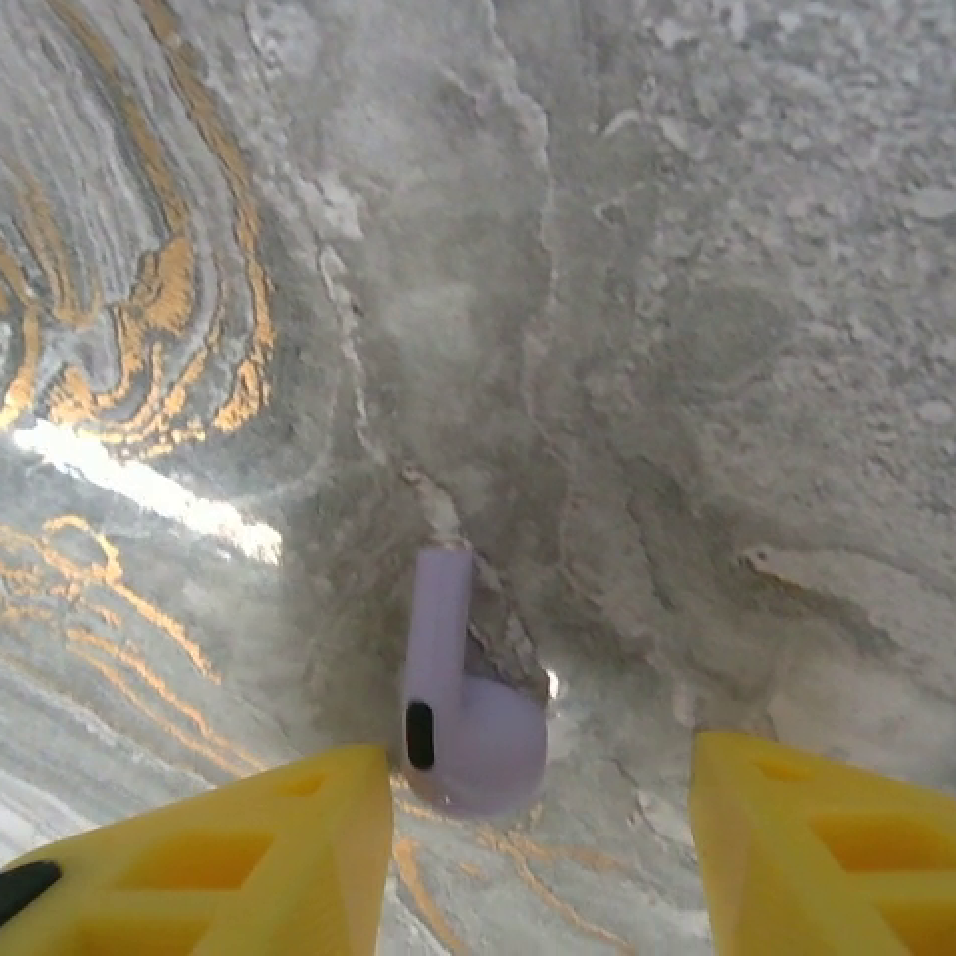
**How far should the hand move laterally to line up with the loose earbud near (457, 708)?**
0.9 cm left

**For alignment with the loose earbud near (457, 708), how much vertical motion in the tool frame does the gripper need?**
1.0 cm up

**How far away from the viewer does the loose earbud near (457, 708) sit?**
8.9 cm

